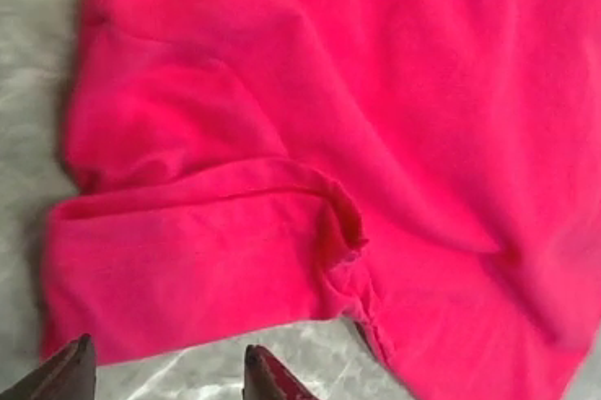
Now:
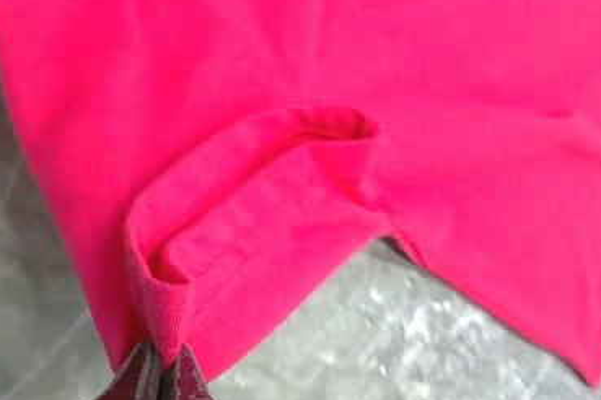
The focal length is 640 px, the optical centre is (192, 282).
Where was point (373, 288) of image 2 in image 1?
out of view
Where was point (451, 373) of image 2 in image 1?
out of view
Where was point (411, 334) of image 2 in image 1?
out of view
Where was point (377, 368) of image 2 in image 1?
out of view
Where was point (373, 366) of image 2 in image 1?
out of view
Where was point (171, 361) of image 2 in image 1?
on the gripper
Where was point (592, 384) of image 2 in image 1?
out of view
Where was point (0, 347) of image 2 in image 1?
out of view
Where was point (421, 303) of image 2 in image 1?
out of view
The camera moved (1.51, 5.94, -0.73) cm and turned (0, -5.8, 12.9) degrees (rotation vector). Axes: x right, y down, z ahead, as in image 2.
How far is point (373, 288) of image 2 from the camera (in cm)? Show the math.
In image 1: out of view, so can't triangulate
Depth by eye ≈ 33.5 cm
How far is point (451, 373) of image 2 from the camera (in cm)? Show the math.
In image 1: out of view, so can't triangulate
Depth by eye ≈ 39.4 cm
